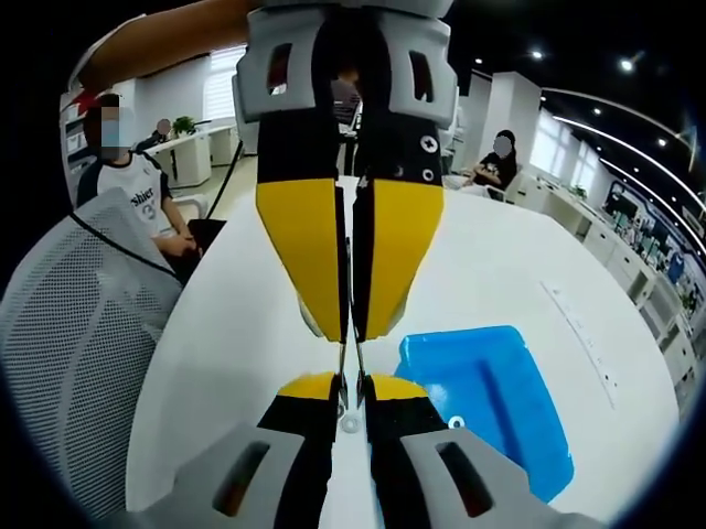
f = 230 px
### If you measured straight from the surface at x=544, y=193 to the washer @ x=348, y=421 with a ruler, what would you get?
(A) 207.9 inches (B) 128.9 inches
(B)

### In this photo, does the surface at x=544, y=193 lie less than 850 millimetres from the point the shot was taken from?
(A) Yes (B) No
(B)

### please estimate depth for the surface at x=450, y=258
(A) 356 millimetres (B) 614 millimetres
(A)

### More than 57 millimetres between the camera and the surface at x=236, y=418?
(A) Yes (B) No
(A)

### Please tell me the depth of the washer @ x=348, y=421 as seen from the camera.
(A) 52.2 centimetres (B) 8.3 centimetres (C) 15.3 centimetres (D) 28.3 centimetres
(C)

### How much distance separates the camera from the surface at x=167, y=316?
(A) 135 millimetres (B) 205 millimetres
(B)

